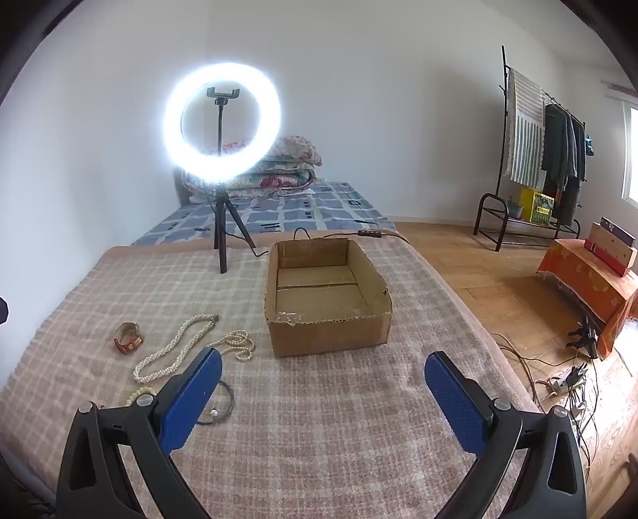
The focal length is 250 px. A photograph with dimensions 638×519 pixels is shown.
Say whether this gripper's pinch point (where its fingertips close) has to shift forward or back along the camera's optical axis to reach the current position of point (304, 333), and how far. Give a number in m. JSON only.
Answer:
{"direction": "forward", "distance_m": 0.163}

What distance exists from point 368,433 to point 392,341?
0.151 m

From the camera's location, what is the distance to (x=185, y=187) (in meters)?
1.099

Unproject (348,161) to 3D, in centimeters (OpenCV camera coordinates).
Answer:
(19.8, -82.6, 161.1)

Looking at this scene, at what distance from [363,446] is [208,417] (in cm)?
17.6

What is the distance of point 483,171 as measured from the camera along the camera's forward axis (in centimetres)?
164.9

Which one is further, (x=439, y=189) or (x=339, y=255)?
(x=439, y=189)

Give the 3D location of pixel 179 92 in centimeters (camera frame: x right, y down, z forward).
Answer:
(-29.5, -38.7, 33.6)

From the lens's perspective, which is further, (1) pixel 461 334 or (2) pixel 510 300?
(2) pixel 510 300

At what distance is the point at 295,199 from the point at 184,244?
646 mm

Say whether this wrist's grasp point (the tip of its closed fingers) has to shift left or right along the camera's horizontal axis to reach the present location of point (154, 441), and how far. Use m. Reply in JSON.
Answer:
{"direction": "left", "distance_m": 0.046}

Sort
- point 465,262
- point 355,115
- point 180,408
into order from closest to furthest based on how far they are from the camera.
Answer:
1. point 180,408
2. point 465,262
3. point 355,115

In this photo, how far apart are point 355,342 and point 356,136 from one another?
162.6 centimetres

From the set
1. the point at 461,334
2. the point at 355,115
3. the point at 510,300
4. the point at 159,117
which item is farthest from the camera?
the point at 355,115

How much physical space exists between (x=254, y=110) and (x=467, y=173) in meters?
1.728

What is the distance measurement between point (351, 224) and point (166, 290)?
24.10 inches

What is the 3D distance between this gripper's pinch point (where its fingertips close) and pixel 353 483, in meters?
0.170

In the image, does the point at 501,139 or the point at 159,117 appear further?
the point at 501,139

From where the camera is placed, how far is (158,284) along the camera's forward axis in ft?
1.533

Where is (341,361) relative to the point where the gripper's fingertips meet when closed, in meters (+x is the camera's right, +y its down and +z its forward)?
(0.027, 0.075, 0.184)

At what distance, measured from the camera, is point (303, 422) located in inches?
9.26

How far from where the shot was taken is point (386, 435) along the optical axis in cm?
21.8

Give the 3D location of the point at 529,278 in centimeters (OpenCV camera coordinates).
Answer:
(132.5, 0.1, 114.3)

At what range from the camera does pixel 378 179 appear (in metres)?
1.690

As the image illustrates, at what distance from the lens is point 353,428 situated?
0.753 feet

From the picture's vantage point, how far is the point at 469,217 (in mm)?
1875

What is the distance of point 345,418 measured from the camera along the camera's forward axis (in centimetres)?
24.0
